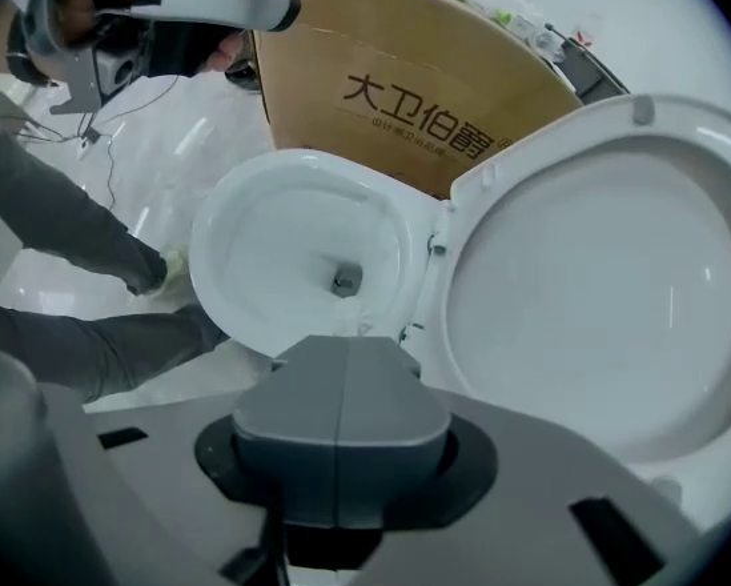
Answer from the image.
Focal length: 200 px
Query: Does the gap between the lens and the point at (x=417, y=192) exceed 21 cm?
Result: yep
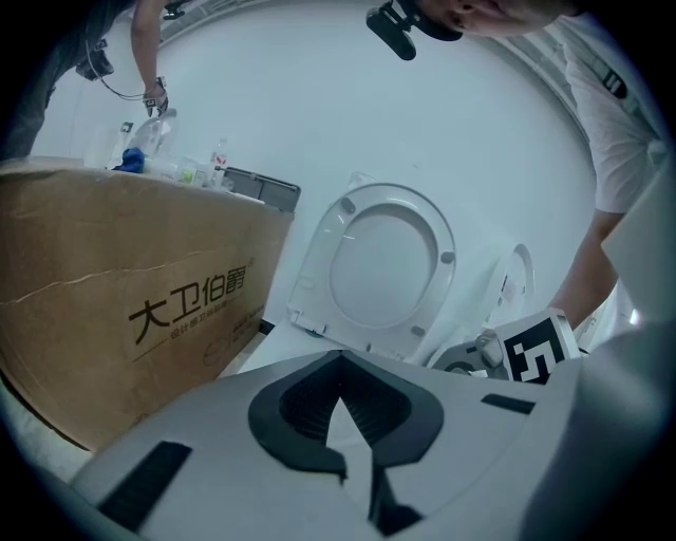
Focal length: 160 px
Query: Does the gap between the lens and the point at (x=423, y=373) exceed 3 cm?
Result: yep
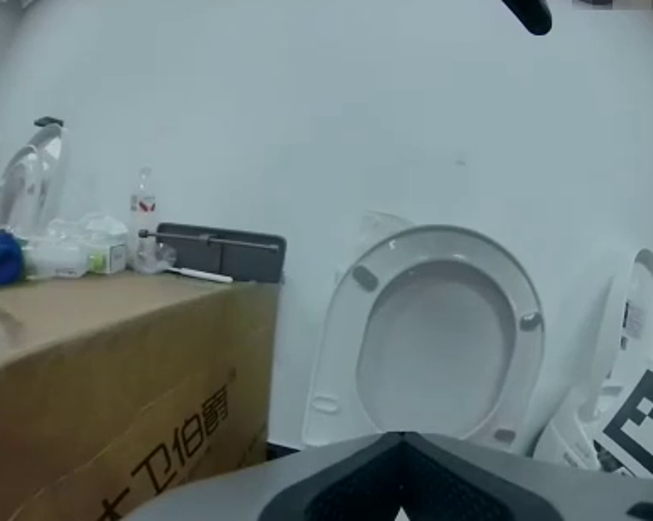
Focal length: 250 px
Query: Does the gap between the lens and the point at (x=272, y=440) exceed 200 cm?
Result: nope
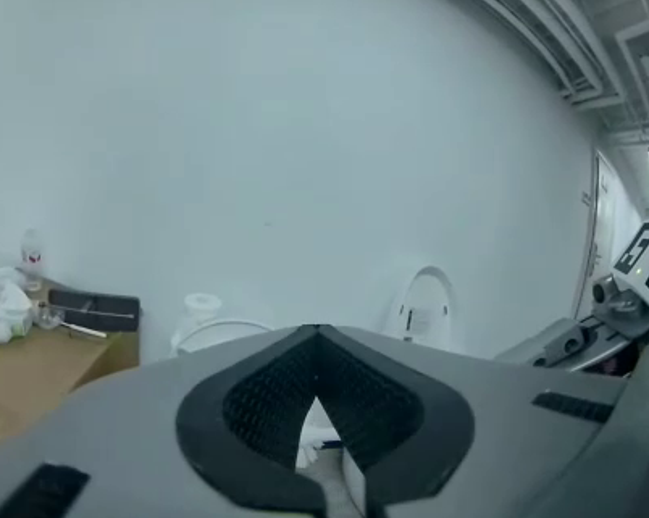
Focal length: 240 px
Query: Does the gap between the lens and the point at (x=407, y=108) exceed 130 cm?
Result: nope
